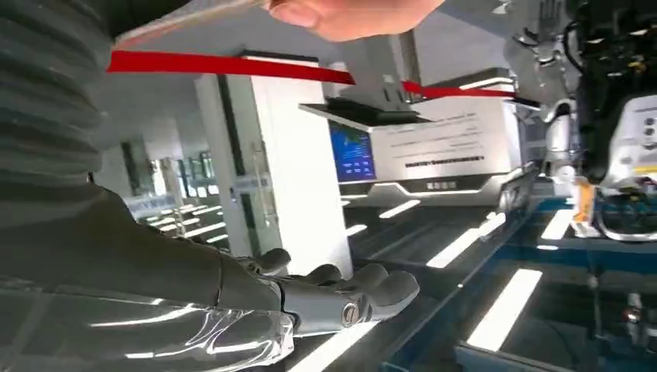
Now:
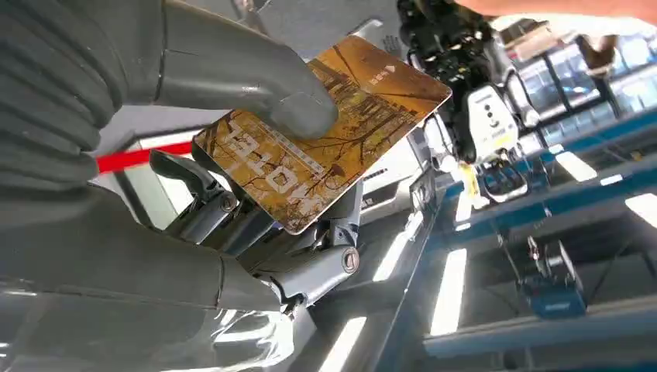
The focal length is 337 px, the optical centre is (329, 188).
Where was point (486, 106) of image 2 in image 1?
[649, 120]
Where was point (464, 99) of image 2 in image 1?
[621, 103]
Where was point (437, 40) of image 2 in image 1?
[615, 18]
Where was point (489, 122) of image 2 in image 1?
[642, 141]
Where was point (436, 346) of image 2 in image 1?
[468, 356]
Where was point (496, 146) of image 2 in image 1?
[639, 172]
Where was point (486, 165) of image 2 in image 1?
[614, 192]
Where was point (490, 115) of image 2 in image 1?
[648, 133]
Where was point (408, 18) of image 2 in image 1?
out of view
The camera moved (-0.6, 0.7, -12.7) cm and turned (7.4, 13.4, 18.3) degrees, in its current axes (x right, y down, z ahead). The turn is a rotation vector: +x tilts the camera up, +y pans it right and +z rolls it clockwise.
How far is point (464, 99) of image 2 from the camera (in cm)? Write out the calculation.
Same point in image 1: (621, 103)
Lens distortion: small
Without the rotation = (621, 103) rotated by (-7.4, -13.4, -18.3) degrees = (472, 95)
Shift in x = 472 - 464 = 8 px, too small to triangulate
Depth ≈ 183.9 cm
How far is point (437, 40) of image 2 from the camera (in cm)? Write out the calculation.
Same point in image 1: (615, 18)
Lens distortion: small
Without the rotation = (615, 18) rotated by (-7.4, -13.4, -18.3) degrees = (443, 32)
Shift in y = 32 - 40 = -8 px, too small to triangulate
Depth ≈ 189.0 cm
